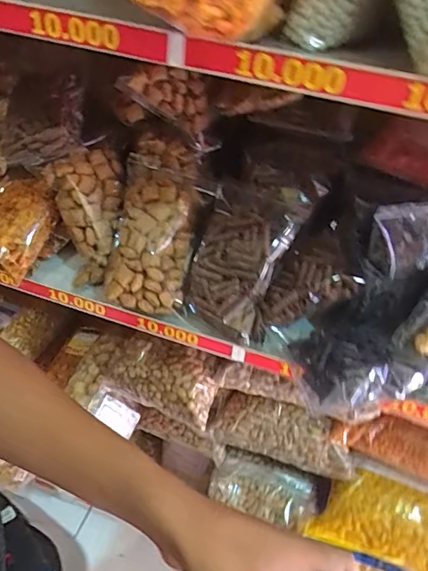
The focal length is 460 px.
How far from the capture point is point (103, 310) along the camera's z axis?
2.140 feet

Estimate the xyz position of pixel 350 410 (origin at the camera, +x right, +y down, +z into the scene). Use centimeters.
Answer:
(20.7, 18.9, 70.7)

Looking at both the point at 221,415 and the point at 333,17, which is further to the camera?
the point at 221,415

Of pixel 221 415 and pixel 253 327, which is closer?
pixel 253 327

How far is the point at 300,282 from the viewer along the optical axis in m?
0.59

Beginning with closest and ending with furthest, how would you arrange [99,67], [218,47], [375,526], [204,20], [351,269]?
[204,20] < [218,47] < [351,269] < [99,67] < [375,526]

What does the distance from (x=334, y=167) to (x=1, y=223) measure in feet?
1.57

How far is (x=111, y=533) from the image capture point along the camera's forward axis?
1.24 metres

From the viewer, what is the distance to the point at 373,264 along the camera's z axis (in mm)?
565

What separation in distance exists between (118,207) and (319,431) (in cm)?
49.4

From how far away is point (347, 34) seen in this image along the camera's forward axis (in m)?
0.44

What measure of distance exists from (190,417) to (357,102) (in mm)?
535

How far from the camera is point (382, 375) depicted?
522mm

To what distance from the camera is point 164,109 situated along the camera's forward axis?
0.64m

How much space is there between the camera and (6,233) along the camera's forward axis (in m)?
0.66

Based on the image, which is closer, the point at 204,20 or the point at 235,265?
the point at 204,20

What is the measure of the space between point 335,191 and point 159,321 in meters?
0.31

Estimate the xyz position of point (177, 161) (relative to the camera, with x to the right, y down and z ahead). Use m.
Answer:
(-0.051, -0.175, 0.656)

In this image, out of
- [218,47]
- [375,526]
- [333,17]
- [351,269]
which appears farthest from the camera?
[375,526]

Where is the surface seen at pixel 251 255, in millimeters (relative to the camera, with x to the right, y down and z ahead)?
(48, -39, 596)

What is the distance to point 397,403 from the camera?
56.5 cm

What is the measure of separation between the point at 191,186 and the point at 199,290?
5.81 inches

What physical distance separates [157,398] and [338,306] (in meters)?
0.35
